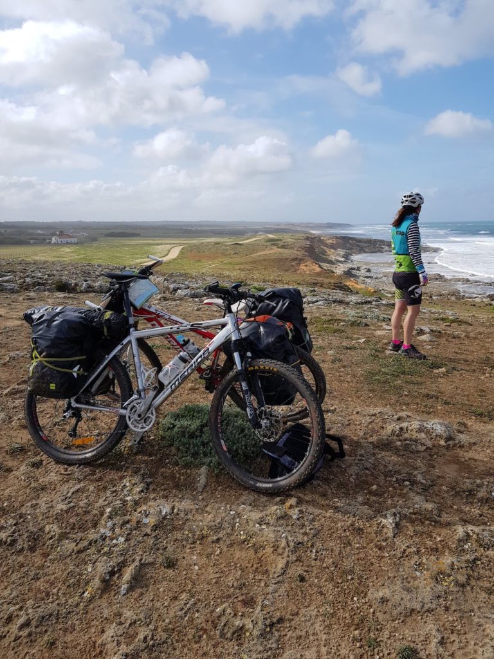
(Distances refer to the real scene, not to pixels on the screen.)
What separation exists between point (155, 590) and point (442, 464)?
9.51 feet

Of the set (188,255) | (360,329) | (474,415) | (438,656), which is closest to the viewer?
(438,656)

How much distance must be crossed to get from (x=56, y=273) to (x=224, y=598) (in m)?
21.2

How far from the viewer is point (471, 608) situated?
2.59 metres

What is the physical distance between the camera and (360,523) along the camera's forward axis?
329 centimetres

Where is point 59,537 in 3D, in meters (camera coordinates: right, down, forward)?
(-1.45, 1.60, 3.26)

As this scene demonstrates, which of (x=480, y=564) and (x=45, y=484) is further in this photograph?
(x=45, y=484)

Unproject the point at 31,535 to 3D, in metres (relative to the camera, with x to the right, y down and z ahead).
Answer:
(-1.67, 1.60, 3.28)

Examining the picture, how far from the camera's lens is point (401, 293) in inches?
310

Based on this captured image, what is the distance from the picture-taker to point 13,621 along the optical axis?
2.63 metres

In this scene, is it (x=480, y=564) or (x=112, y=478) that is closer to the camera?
(x=480, y=564)

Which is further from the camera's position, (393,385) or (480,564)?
(393,385)

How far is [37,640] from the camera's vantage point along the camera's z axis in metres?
2.51

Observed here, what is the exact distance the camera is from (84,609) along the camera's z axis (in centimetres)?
271

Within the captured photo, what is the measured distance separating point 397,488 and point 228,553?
5.41 feet

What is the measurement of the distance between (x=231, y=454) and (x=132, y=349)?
1387 millimetres

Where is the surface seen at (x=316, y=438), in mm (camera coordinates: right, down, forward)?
(567, 885, 3424)

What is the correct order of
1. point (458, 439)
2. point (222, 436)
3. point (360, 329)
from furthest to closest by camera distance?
point (360, 329) > point (458, 439) > point (222, 436)

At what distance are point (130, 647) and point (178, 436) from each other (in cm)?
200

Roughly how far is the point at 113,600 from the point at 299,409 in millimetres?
2791

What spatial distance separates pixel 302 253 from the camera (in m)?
61.9

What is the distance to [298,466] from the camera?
357 centimetres

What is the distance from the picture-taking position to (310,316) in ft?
41.1
